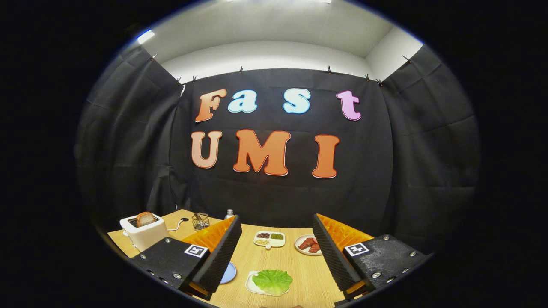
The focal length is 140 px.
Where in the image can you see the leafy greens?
(273, 281)

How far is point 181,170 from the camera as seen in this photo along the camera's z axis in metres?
1.049

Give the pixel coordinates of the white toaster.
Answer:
[144,233]

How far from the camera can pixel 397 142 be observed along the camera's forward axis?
0.762 m

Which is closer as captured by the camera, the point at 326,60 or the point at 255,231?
the point at 255,231

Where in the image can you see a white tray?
(250, 285)

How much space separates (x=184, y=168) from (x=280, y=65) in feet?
4.662

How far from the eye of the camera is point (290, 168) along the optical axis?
879 mm

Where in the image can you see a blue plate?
(229, 272)

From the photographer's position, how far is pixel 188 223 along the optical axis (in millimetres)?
667

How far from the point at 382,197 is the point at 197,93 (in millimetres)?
1928

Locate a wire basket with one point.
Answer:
(200, 221)

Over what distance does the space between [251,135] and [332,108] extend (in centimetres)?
61.4

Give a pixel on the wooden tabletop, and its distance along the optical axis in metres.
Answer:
(296, 261), 0.429 metres

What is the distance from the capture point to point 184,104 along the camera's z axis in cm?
110.9

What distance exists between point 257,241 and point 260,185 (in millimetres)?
412

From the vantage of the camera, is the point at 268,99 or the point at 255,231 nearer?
the point at 255,231

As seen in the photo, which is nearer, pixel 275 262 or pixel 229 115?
pixel 275 262

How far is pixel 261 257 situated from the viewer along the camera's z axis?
0.459 metres

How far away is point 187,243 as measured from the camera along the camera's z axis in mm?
64

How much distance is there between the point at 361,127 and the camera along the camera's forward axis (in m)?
0.847

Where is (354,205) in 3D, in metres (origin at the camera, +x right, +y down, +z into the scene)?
(0.510, 0.351, 0.799)

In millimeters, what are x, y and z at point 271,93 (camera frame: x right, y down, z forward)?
(-50, -584, 966)
